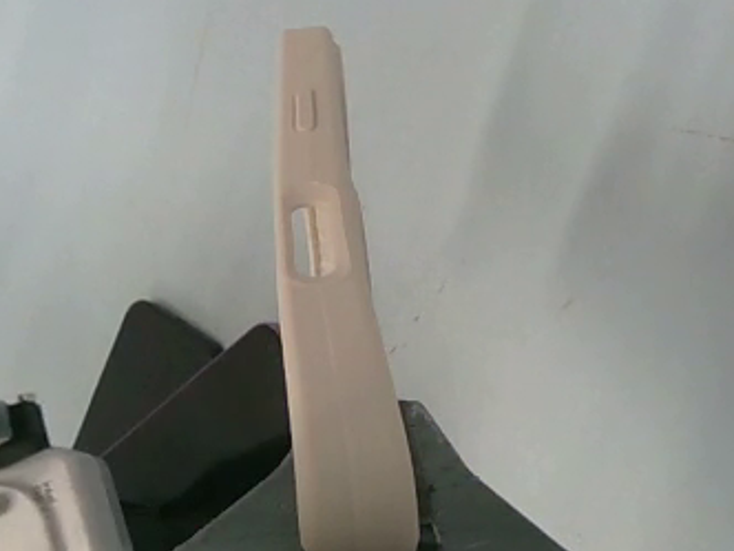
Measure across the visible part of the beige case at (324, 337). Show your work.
True span ≈ 1.2 cm
Edges: (283, 342), (379, 332)
Apparent span = √((379 − 283)² + (342 − 332)²) = 97 px
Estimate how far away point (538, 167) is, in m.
0.327
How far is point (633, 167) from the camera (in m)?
0.305
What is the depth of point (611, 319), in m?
0.301
